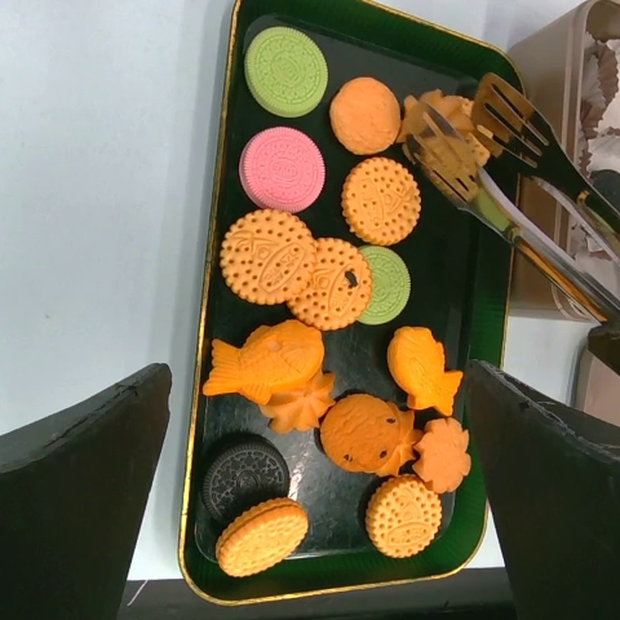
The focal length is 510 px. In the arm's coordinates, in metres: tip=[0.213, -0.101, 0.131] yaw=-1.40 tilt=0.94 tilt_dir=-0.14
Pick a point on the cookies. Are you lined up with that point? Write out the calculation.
Cookies: pixel (331, 284)
Going straight down, the gripper lands at: (235, 349)
Error right in the picture ~ 0.050 m
Error up in the picture ~ 0.032 m
Picture right, in the arm's axes = (cos(yaw), sin(yaw)) = (cos(-1.40), sin(-1.40)) = (0.170, -0.985)
Picture up, in the arm's axes = (-sin(yaw), cos(yaw)) = (0.985, 0.170)
Move = error right * picture right + error up * picture up = 0.050 * (0.170, -0.985) + 0.032 * (0.985, 0.170) = (0.040, -0.044) m
Target = tip + move = (0.213, -0.101) + (0.040, -0.044) = (0.253, -0.145) m
Length of the move = sqrt(0.040**2 + (-0.044)**2) = 0.059 m
Lined up (within 0.02 m)? 0.059 >= 0.02, so no
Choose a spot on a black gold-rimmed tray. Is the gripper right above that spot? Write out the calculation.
Black gold-rimmed tray: pixel (477, 323)
Going straight down, the gripper lands at: (235, 349)
Error right in the picture ~ 0.156 m
Error up in the picture ~ 0.011 m
Picture right, in the arm's axes = (cos(yaw), sin(yaw)) = (cos(-1.40), sin(-1.40)) = (0.170, -0.985)
Picture up, in the arm's axes = (-sin(yaw), cos(yaw)) = (0.985, 0.170)
Move = error right * picture right + error up * picture up = 0.156 * (0.170, -0.985) + 0.011 * (0.985, 0.170) = (0.037, -0.152) m
Target = tip + move = (0.213, -0.101) + (0.037, -0.152) = (0.250, -0.253) m
Length of the move = sqrt(0.037**2 + (-0.152)**2) = 0.156 m
Lined up (within 0.02 m)? 0.156 >= 0.02, so no
